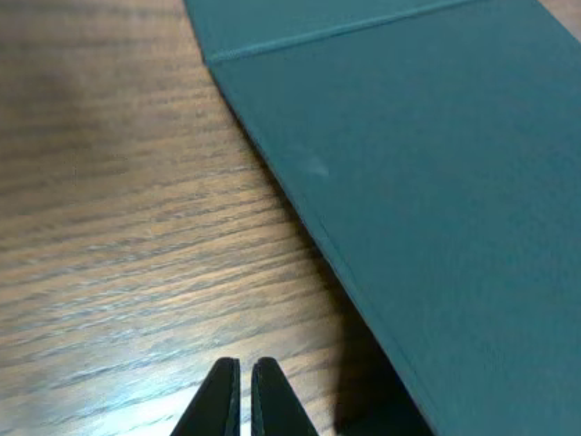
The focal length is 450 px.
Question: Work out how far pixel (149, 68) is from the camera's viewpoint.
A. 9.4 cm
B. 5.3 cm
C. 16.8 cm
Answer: C

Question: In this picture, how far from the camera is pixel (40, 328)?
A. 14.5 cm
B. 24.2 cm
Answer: A

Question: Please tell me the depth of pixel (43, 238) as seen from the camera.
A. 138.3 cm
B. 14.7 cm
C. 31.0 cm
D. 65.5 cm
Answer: B

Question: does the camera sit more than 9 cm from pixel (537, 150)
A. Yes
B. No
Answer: A

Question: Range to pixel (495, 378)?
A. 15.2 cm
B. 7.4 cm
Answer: A

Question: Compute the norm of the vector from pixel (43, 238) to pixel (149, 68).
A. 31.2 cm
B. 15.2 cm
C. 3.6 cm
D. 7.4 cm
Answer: D

